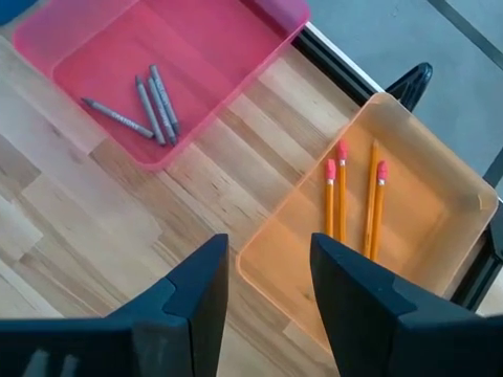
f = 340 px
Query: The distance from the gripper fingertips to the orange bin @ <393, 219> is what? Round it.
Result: It measures 36 centimetres.
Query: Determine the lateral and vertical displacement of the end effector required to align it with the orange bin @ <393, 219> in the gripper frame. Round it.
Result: You'd move 18 centimetres to the right and 13 centimetres down.
